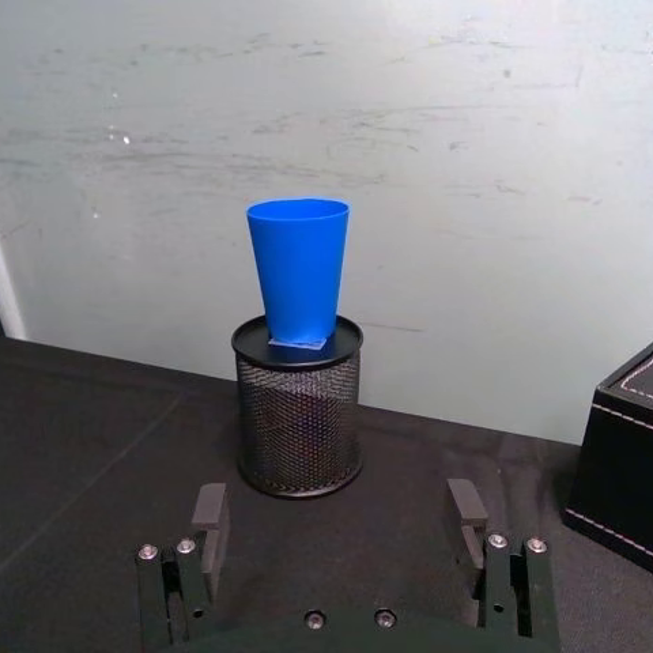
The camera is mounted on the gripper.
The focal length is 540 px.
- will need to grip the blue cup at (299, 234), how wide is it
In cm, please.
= 5.0
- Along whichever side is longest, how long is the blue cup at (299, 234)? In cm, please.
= 9.6
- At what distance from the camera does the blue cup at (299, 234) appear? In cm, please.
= 30.2
